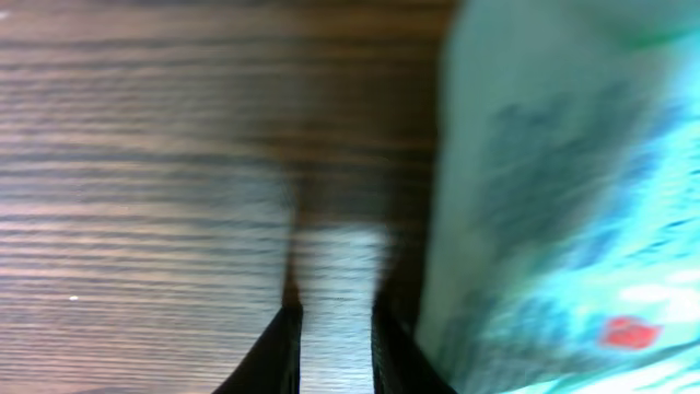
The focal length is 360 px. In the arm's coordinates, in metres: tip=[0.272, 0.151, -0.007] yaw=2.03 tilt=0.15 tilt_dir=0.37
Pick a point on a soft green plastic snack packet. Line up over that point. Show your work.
Soft green plastic snack packet: at (560, 310)
Going straight down, the gripper lands at: (346, 316)
Offset right in the image ≈ 0.054 m
Offset up in the image ≈ 0.009 m
Image right, in the arm's axes = (cos(yaw), sin(yaw)) = (cos(2.03), sin(2.03)) = (-0.443, 0.896)
Image up, in the arm's axes = (-sin(yaw), cos(yaw)) = (-0.896, -0.443)
Move = offset right × image right + offset up × image up = 0.054 × (-0.443, 0.896) + 0.009 × (-0.896, -0.443) = (-0.032, 0.044) m
Target = tip + move = (0.272, 0.151) + (-0.032, 0.044) = (0.240, 0.195) m
Length of the move = √((-0.032)² + 0.044²) = 0.054 m
Lined up before the move (within 0.02 m)? 0.054 ≥ 0.02, so no
